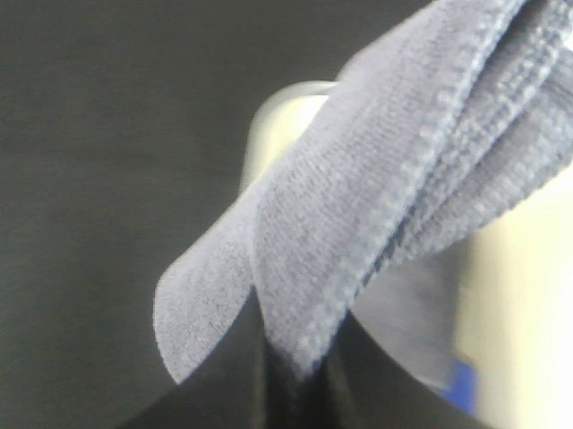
Measured from the camera, is the folded grey-blue towel at <403, 179> farther than the surface at <20, 126>?
Answer: no
Along the viewing direction, how far away is the surface at <288, 59> (cm)?
Answer: 58.5
Camera-to-surface at <513, 387> range (cm)?
Answer: 38.0
